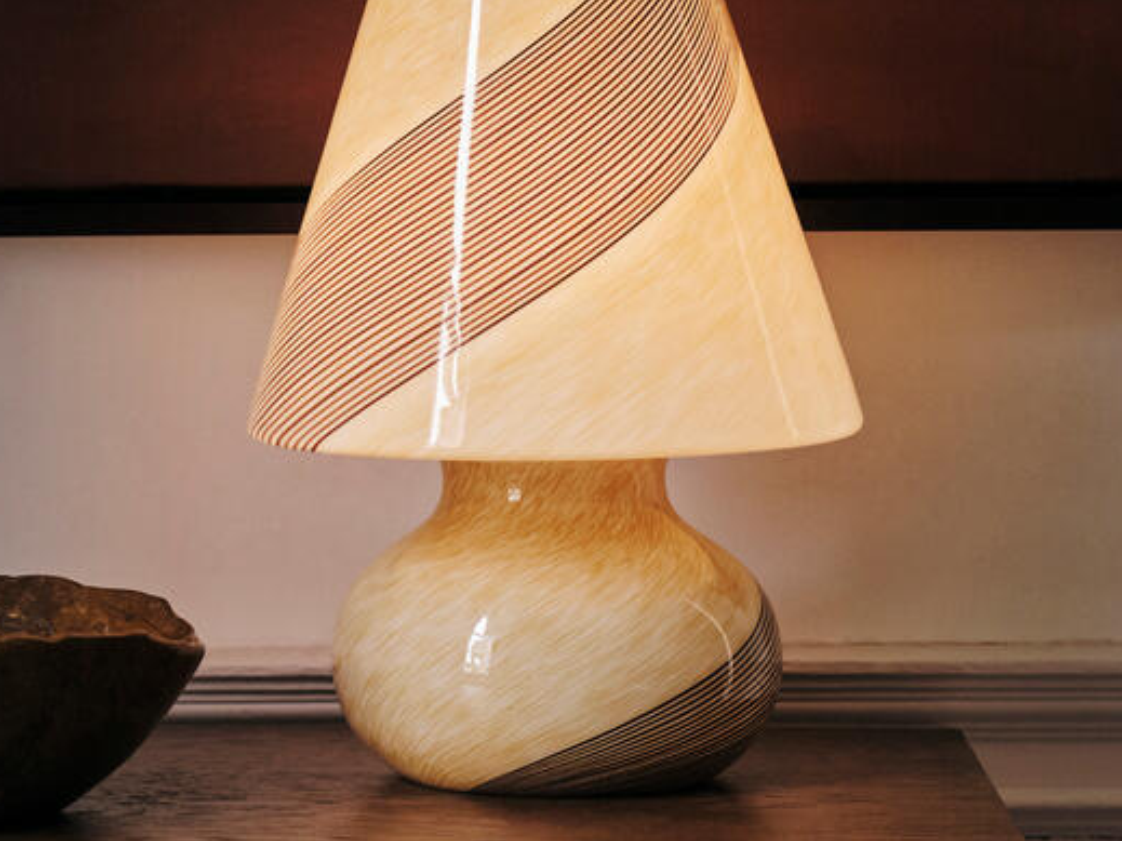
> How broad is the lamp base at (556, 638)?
That'd be about 21.6 cm.
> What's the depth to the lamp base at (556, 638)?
The camera is 152.1 cm from the lamp base at (556, 638).
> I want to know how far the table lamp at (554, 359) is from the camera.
About 145.2 cm from the camera.
